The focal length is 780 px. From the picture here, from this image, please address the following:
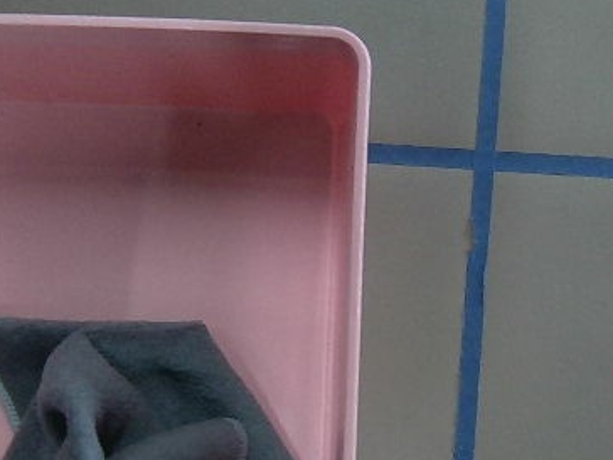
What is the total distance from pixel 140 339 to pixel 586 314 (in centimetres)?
21.8

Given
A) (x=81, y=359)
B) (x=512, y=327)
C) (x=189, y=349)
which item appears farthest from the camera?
(x=512, y=327)

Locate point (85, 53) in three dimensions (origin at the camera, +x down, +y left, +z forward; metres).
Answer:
(-0.072, 0.090, 0.322)

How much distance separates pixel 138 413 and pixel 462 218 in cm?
18.1

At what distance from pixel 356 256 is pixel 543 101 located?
0.534 ft

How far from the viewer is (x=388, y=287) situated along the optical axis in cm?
38.6

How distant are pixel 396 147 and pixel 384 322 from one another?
0.09 metres

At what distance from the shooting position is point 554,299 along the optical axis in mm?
385

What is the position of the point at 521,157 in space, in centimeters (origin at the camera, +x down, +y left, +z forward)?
(-3.6, -10.7, 38.9)

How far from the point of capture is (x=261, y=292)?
1.266 feet

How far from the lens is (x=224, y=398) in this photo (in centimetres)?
36.6

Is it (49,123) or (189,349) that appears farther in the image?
(49,123)

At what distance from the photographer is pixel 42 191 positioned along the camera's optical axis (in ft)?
1.28

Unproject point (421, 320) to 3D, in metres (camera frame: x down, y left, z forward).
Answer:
(0.045, -0.057, 0.385)

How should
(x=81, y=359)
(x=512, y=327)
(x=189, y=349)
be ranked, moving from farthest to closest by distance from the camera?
(x=512, y=327), (x=189, y=349), (x=81, y=359)

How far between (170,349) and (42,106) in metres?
0.14

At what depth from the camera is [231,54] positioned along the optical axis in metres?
0.32

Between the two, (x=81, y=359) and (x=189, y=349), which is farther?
(x=189, y=349)

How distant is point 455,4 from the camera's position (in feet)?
1.29

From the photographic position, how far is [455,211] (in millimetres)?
388

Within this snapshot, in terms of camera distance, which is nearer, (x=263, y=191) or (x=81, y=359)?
(x=81, y=359)

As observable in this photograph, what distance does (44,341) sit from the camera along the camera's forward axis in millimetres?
370

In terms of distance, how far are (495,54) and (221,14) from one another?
0.455 feet
